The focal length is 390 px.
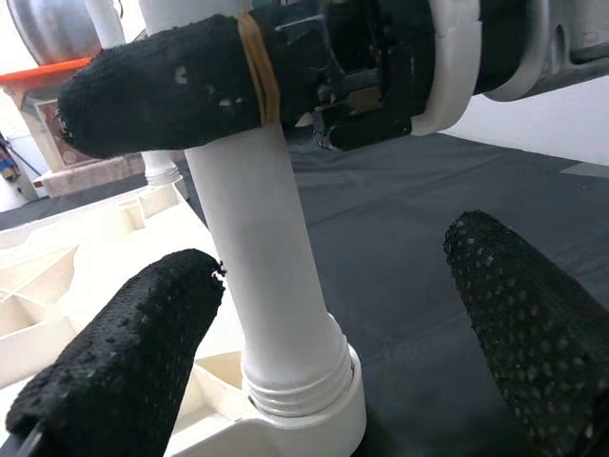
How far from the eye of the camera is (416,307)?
0.241 meters

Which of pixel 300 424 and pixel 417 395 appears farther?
pixel 417 395

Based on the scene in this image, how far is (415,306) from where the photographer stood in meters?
0.244

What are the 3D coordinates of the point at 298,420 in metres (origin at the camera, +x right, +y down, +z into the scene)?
(-0.004, 0.076, 0.148)

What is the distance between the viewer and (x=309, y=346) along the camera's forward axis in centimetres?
14.6

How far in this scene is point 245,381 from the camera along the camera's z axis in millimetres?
160

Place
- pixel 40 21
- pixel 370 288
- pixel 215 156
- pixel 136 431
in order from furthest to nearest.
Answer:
1. pixel 40 21
2. pixel 370 288
3. pixel 215 156
4. pixel 136 431

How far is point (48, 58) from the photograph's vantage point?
3.266 ft

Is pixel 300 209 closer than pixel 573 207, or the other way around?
pixel 300 209

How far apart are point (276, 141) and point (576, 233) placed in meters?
0.267

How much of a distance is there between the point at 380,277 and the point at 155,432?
228 mm

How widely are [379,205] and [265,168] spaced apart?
0.980 ft

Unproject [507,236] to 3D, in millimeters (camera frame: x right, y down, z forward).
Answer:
(42, 3, 82)

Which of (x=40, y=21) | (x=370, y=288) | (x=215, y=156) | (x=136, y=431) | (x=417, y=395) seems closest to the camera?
(x=136, y=431)

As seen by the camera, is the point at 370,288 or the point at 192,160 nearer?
the point at 192,160

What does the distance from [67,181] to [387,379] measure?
1113 mm

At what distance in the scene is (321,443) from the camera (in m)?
0.151

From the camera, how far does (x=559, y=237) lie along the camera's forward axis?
11.19 inches

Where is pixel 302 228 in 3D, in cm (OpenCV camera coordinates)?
(-0.2, 0.2, 13.5)

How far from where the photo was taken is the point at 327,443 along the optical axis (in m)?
0.152

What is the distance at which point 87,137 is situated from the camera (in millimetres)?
92

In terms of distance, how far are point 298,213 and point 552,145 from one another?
43.9cm

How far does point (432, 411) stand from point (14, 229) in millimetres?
495
